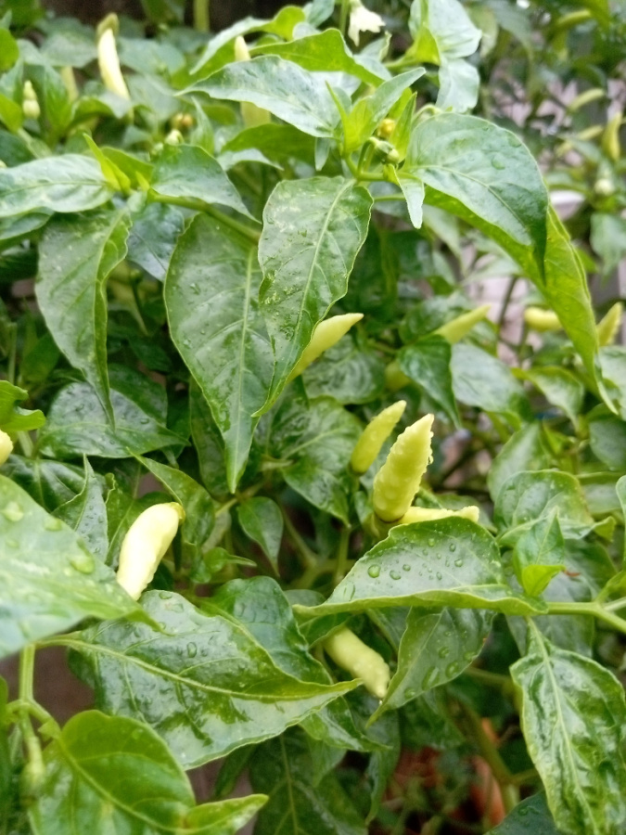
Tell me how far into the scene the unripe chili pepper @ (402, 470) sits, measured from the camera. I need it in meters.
~0.300 m
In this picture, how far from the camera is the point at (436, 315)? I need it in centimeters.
~39.4 cm
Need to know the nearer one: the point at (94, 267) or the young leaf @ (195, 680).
the young leaf @ (195, 680)
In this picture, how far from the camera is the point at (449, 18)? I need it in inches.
~14.4 in
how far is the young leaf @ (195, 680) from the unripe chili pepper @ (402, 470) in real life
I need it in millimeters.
~92 mm
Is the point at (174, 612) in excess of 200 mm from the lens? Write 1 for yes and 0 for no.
1
